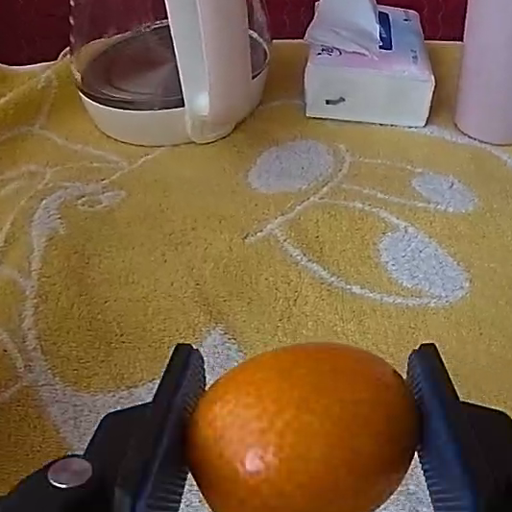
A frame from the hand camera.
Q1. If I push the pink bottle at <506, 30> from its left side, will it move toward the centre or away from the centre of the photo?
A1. away from the centre

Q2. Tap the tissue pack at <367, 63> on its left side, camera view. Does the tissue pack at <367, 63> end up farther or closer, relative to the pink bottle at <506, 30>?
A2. closer

